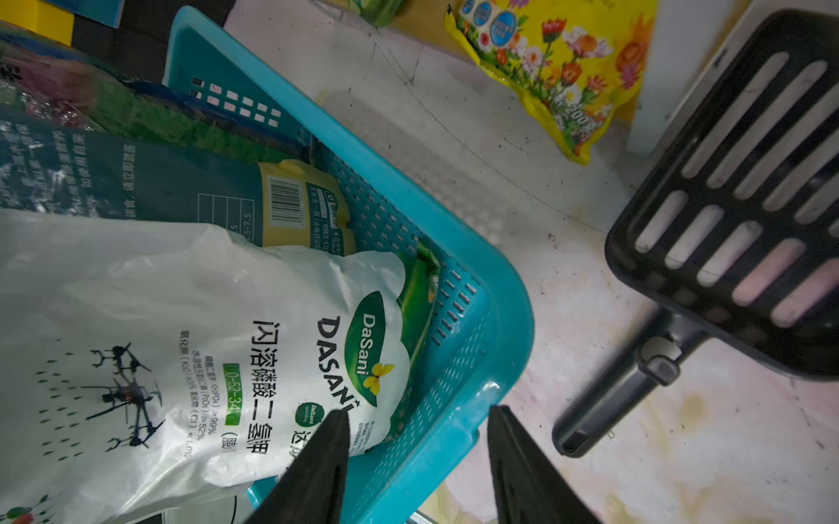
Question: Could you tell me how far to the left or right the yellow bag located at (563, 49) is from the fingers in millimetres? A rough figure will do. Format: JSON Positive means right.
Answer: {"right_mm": 69}

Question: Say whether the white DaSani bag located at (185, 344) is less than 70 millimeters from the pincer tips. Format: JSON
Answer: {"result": false}

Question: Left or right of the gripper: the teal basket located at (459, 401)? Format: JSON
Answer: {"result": "right"}

